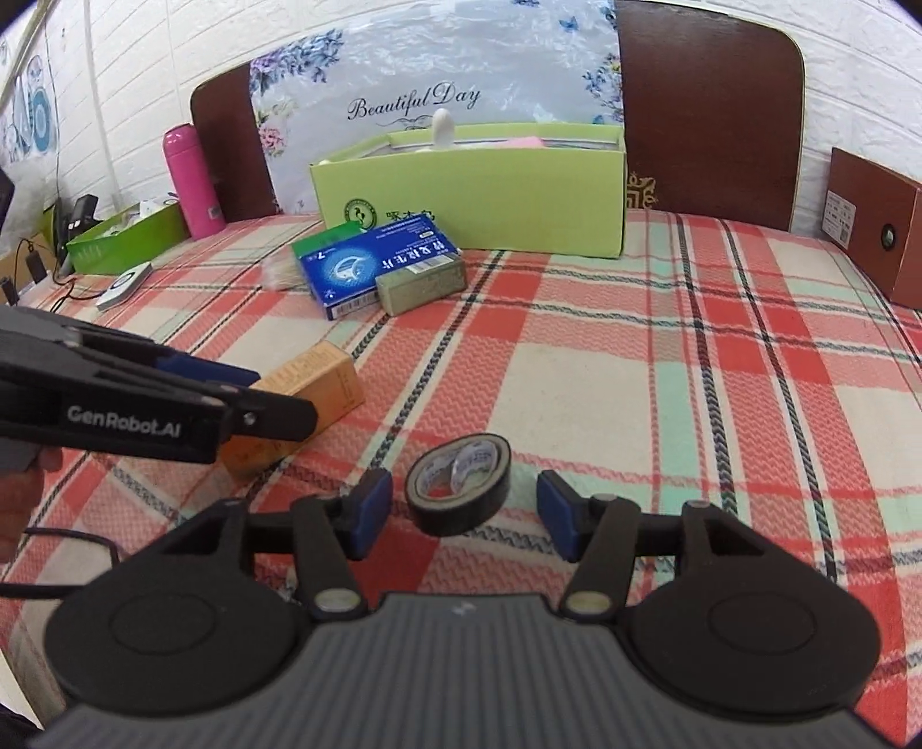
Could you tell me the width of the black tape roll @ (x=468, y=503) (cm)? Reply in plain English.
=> For the black tape roll @ (x=468, y=503), the width is 3.7 centimeters.
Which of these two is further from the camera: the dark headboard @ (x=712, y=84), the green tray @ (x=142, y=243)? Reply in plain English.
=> Of the dark headboard @ (x=712, y=84) and the green tray @ (x=142, y=243), the more distant from the viewpoint is the green tray.
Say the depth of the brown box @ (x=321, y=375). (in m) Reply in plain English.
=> The brown box @ (x=321, y=375) is at a depth of 0.193 meters.
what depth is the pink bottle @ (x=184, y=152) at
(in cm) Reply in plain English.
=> In this image, the depth of the pink bottle @ (x=184, y=152) is roughly 48.9 centimeters.
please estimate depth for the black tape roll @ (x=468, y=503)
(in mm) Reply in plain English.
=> The black tape roll @ (x=468, y=503) has a depth from the camera of 140 millimeters.
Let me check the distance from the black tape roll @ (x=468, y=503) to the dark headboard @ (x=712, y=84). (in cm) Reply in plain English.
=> Straight-line distance, the black tape roll @ (x=468, y=503) to the dark headboard @ (x=712, y=84): 45.9 centimeters.
